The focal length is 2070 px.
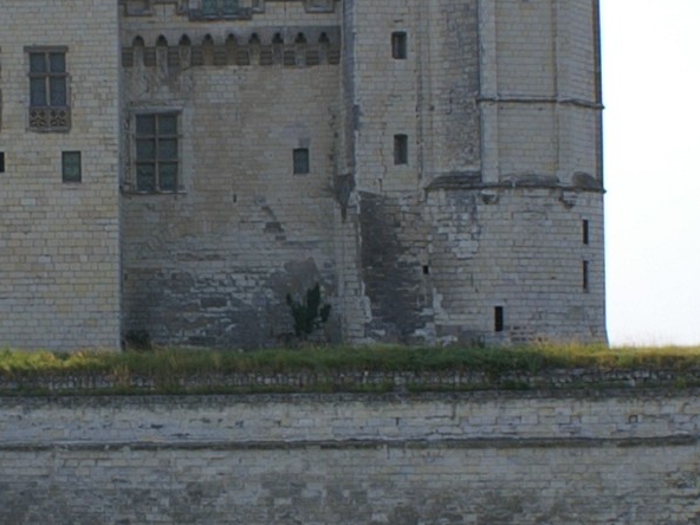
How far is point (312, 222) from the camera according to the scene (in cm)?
3859

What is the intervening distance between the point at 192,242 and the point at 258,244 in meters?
1.24

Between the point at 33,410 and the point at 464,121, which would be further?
the point at 464,121

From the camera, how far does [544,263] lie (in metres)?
36.5

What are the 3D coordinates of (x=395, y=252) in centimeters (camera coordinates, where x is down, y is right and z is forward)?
(-19, 79, 3708)

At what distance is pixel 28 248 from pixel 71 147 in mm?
1962

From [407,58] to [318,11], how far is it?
220cm

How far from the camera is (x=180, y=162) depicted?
38.7 metres

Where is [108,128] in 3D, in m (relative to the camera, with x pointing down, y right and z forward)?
(-2.40, -4.32, 36.73)

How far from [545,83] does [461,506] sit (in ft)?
30.5

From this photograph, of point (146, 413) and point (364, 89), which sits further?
point (364, 89)

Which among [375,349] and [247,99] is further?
[247,99]

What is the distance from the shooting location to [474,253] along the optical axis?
119 ft

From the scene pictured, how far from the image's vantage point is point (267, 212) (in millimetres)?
38631

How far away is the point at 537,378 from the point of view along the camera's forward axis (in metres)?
30.9

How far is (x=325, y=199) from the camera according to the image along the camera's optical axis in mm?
38529

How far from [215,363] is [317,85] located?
9125 mm

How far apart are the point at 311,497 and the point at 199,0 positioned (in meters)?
11.6

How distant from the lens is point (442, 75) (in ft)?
120

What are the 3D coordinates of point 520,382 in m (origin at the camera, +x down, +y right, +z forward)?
(1.75, 2.48, 30.87)

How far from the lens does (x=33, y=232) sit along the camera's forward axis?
3656cm
